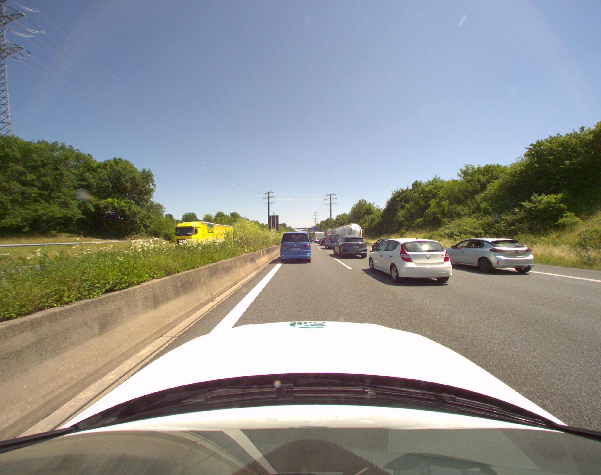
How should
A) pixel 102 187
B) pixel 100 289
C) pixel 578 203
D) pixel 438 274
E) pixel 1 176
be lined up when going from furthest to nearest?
1. pixel 102 187
2. pixel 1 176
3. pixel 578 203
4. pixel 438 274
5. pixel 100 289

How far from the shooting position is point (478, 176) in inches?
1282

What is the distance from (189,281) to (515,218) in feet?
85.3

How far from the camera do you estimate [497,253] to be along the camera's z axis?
8835 millimetres

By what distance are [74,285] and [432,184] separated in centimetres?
5129

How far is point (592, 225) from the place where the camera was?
15.5 metres

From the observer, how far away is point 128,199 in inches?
2020

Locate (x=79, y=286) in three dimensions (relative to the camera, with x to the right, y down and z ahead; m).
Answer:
(-2.70, 0.59, 2.70)

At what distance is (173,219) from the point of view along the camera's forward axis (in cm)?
6869

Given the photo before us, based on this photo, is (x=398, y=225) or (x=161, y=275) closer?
(x=161, y=275)

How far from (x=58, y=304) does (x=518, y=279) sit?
1129cm

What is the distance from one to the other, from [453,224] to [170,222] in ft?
230

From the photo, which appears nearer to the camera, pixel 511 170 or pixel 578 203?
pixel 578 203

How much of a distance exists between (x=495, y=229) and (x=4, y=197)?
64.9 m

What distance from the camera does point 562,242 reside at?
14148 millimetres

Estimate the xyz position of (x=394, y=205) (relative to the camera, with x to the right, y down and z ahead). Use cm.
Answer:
(2033, -683, 5112)

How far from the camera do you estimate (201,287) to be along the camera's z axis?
5409 mm

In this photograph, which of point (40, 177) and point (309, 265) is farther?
point (40, 177)

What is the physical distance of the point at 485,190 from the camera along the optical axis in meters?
31.8

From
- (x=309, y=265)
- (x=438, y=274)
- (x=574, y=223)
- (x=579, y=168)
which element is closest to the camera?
(x=438, y=274)

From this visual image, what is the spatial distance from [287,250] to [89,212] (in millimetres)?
58706

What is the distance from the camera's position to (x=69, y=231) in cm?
4766

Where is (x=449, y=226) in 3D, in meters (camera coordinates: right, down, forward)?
(18.68, -1.17, 29.09)
